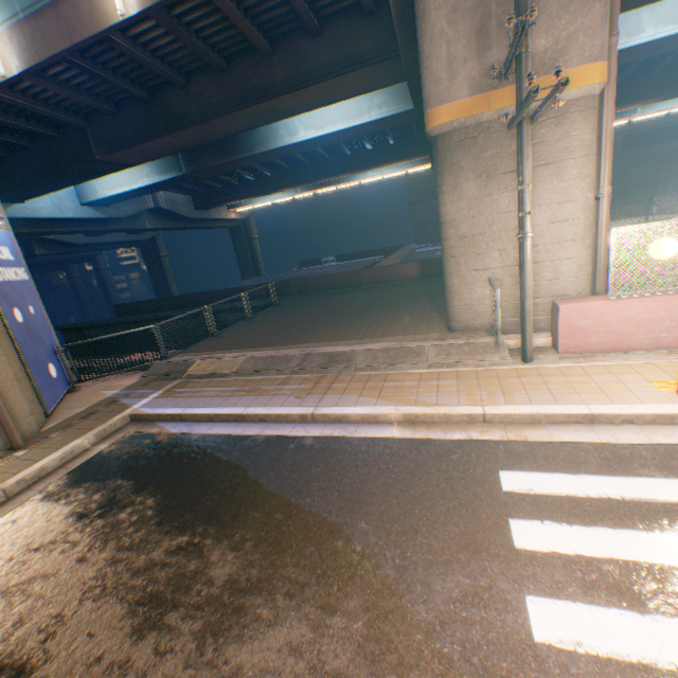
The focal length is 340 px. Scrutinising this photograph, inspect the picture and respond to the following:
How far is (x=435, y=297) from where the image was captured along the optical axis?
503 inches

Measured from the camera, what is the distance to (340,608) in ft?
9.75

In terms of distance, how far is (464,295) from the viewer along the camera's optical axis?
26.6 feet

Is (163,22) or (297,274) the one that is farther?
(297,274)

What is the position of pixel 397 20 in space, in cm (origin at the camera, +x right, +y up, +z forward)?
(139, 752, 801)

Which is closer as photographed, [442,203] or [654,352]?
[654,352]

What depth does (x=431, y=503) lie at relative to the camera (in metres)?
3.91

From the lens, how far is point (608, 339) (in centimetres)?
621

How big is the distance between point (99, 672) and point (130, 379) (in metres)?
8.30

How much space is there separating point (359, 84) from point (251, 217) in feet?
110

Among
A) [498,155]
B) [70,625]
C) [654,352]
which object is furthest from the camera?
[498,155]

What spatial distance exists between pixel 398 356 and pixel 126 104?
14.9 meters

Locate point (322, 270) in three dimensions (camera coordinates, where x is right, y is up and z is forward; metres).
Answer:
(-1.63, 6.77, 33.59)

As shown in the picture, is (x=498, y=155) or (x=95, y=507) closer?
(x=95, y=507)

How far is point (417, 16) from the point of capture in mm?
6785

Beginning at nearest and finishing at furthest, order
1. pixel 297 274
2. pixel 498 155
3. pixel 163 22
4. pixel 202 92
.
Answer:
pixel 498 155 < pixel 163 22 < pixel 202 92 < pixel 297 274

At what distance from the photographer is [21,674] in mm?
2900

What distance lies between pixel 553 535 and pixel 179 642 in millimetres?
3549

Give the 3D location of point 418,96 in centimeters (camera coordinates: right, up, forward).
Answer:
(273, 827, 1159)

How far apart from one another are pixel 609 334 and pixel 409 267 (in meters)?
11.7

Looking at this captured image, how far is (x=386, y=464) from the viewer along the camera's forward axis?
470 cm

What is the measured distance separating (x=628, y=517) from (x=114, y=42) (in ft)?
50.4

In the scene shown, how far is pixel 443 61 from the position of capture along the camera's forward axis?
22.2ft
